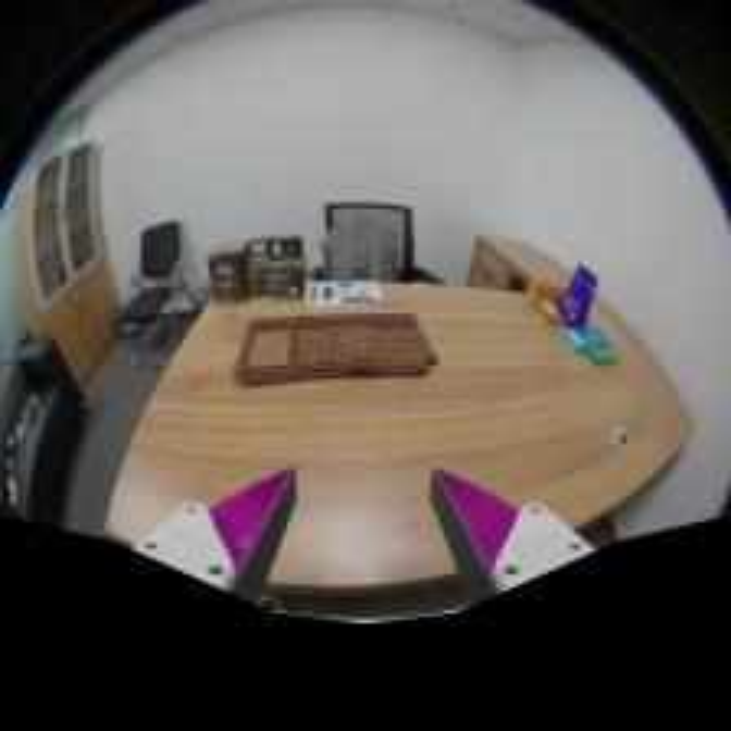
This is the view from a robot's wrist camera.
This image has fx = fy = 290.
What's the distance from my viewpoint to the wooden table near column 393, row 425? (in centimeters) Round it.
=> 43 centimeters
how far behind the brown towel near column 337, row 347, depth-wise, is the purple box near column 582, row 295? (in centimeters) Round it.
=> 12 centimeters
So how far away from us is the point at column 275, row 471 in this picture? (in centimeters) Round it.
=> 35 centimeters
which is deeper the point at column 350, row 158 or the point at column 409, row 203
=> The point at column 409, row 203
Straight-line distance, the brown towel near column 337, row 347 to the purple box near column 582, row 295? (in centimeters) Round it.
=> 73 centimeters
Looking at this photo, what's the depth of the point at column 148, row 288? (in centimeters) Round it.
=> 155 centimeters
